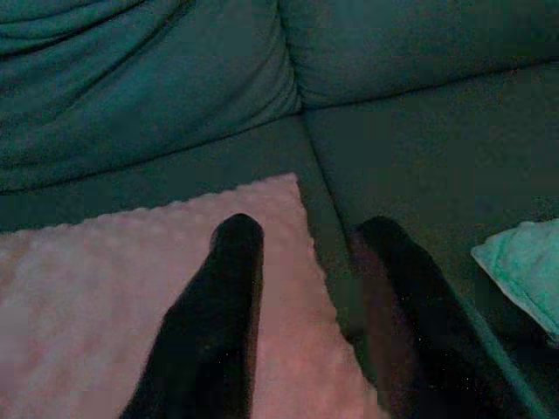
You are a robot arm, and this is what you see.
Can you tell how far the point at (100, 110) is from the camera? Measure in inches. No need to be exact. Number only.
Answer:
15
Given the point at (89, 241) and the point at (141, 176), return the one closer to the camera.
Answer:
point at (89, 241)
Which is nearer to the camera, would you say: the point at (299, 164) or the point at (30, 239)?
Answer:
point at (30, 239)
Tell me which of the point at (457, 182) and the point at (113, 168) is more distant from the lens.
Answer:
point at (113, 168)
I'd like to know the distance between the point at (141, 176) and the point at (457, 182). Measure in inches. No need to be exact. Number only.
Answer:
13
